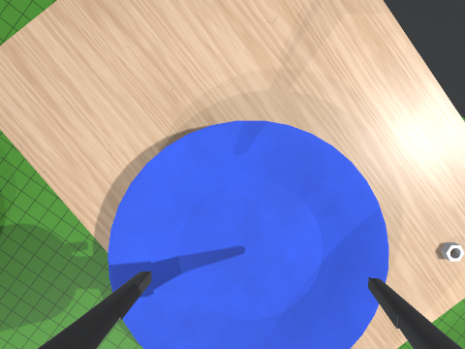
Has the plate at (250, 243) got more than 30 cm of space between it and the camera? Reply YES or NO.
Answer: NO
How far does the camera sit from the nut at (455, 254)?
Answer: approximately 20.5 cm
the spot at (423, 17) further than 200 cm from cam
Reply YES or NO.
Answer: NO
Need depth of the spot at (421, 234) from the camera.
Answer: approximately 20.8 cm
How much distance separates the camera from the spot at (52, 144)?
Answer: approximately 21.9 cm
